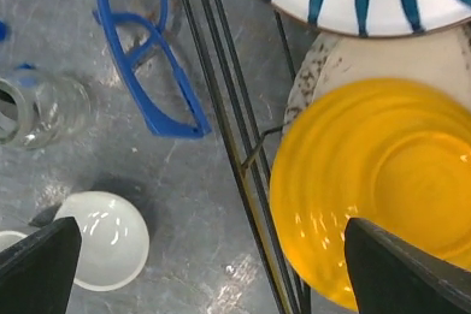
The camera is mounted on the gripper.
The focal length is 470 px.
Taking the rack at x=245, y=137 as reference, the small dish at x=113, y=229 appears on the left side in the photo.
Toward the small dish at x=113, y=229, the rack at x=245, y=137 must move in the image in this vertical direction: down.
